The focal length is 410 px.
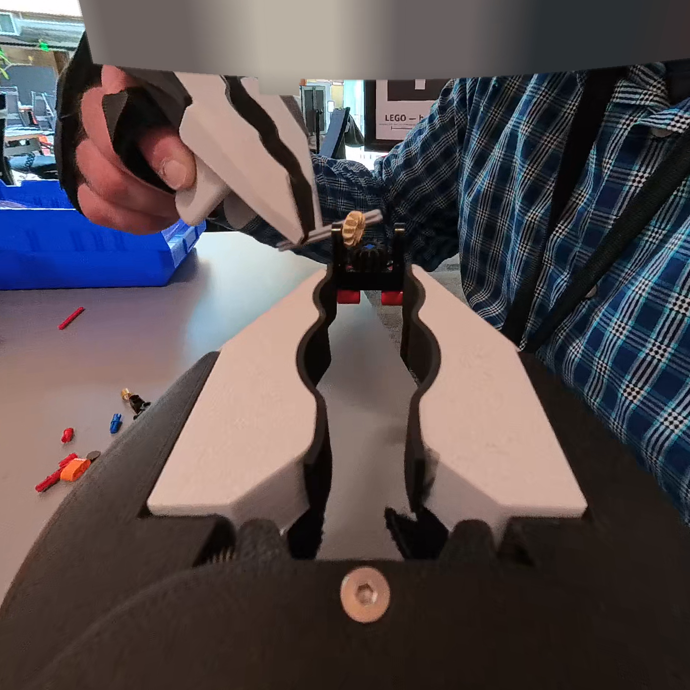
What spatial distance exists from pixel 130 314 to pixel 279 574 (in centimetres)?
48.3

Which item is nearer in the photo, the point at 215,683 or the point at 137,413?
the point at 215,683

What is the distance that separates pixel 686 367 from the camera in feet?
0.559

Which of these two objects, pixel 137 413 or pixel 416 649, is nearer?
pixel 416 649

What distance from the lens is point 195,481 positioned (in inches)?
2.76

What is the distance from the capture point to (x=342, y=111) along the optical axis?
200.6 cm

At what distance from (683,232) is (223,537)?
21.9 centimetres

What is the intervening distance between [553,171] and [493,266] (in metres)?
0.091

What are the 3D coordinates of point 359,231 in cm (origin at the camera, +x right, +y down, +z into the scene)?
(0.5, -3.9, 13.3)

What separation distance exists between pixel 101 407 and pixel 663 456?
0.368 metres

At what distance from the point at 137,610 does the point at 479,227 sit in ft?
1.077

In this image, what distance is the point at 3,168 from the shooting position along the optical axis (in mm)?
2232

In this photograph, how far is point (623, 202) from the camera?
0.659 feet

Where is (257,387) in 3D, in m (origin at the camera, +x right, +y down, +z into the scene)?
(-0.018, 0.008, 0.086)

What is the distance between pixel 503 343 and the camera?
0.312 feet

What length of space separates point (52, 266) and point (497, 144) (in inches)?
20.55

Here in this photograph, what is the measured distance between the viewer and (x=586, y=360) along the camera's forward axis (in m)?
0.221

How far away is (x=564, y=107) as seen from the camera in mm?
235

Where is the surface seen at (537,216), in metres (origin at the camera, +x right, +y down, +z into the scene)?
(0.130, -0.088, 0.258)

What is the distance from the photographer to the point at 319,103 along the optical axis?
2780 millimetres

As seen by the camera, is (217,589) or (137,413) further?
(137,413)
